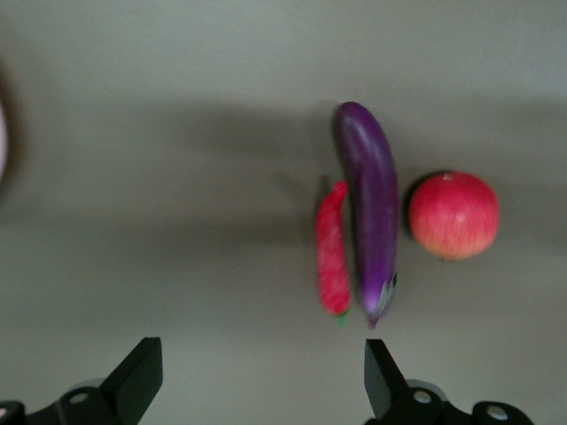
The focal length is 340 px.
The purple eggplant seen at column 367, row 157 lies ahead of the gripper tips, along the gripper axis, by 13.5 cm.
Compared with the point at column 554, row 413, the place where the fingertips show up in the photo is higher.
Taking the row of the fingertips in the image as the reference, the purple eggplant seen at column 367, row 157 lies above it.
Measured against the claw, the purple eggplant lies right.
